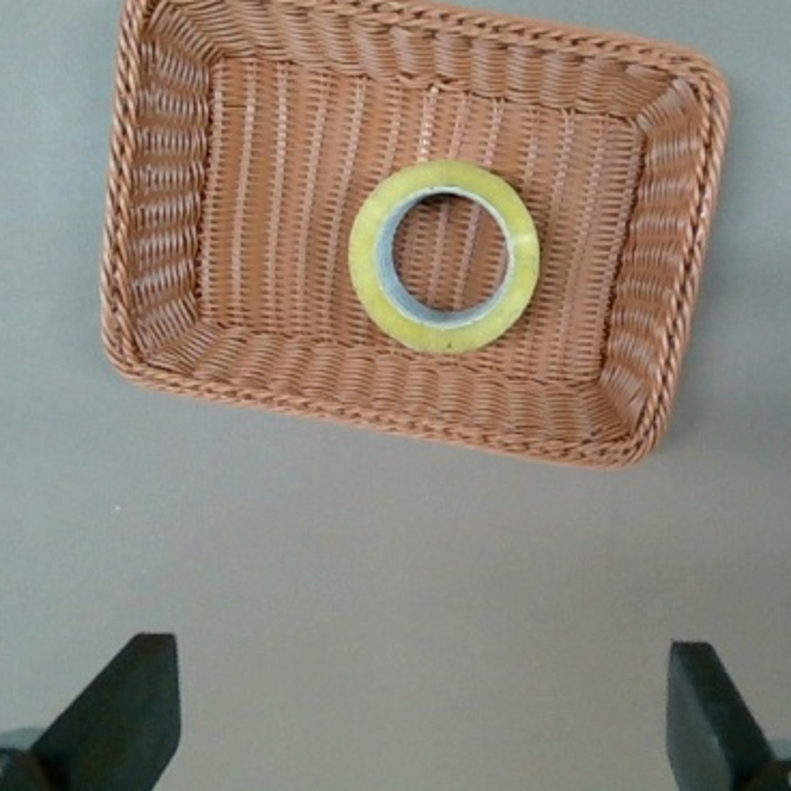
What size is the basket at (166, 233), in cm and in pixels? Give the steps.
Physical size ≈ 34.2 cm
Edges: (110, 164), (701, 269)
Size in pixels = √((701 - 110)² + (269 - 164)²) = 600 px
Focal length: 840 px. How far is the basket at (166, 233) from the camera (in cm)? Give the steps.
Distance = focal length × physical size / size in pixels = 840 × 34.2 / 600 = 47.9 cm
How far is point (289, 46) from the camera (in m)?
0.500
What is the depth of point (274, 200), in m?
0.538
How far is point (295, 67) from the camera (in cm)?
52.0
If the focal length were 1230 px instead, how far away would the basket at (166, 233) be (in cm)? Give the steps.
Distance = focal length × physical size / size in pixels = 1230 × 34.2 / 600 = 70.1 cm
